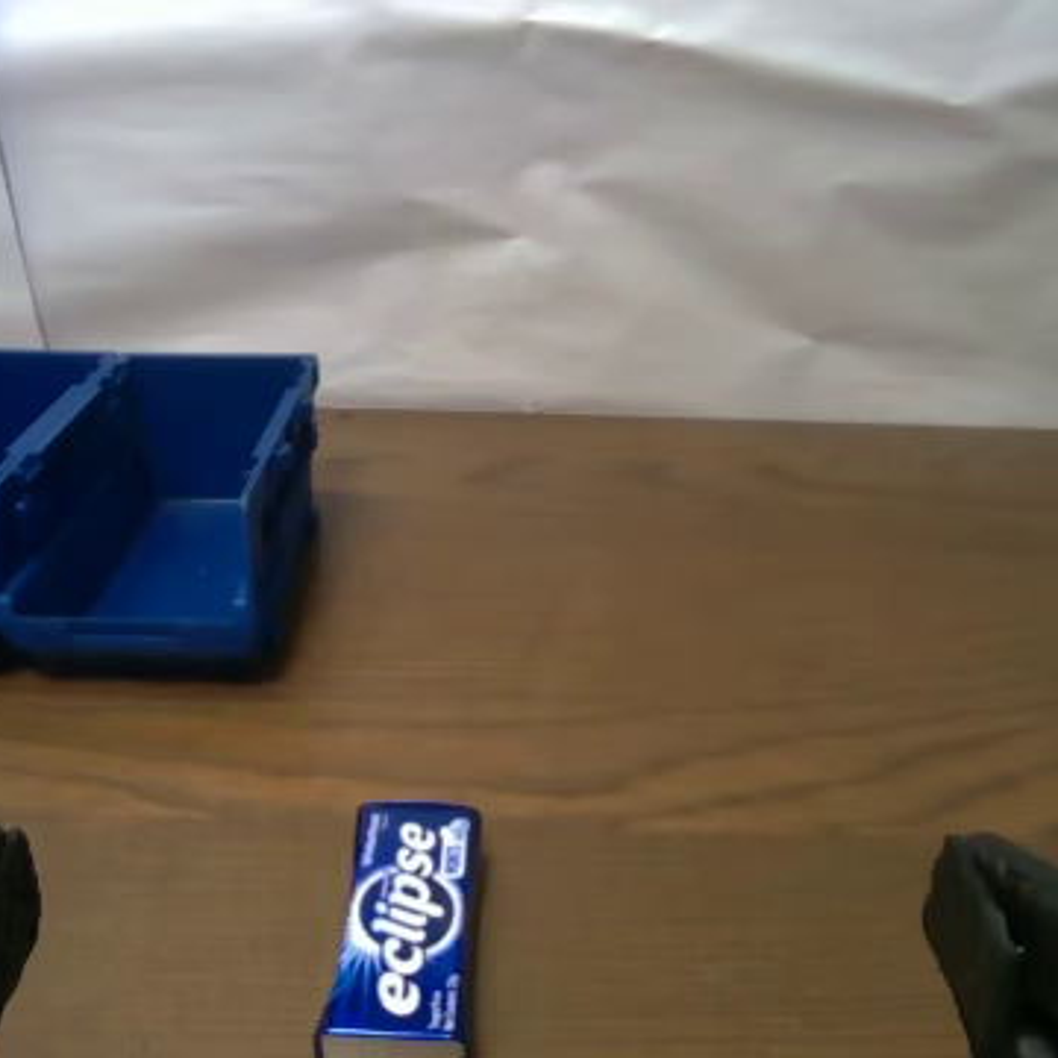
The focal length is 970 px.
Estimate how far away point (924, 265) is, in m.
0.560
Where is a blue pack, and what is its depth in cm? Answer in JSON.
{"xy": [401, 985], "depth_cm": 24.0}
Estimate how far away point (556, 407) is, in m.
0.608
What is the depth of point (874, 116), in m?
0.515
